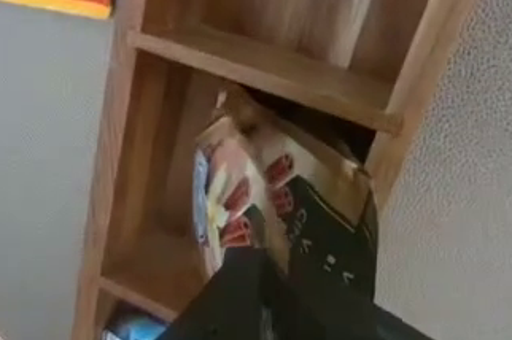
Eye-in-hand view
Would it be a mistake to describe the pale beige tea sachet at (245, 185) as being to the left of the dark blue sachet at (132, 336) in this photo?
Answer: yes
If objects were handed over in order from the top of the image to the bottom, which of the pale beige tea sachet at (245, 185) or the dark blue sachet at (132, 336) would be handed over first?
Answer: the pale beige tea sachet
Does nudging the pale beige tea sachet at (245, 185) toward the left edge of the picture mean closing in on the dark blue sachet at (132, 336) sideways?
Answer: yes
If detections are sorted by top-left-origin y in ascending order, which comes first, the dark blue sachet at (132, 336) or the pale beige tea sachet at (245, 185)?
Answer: the pale beige tea sachet
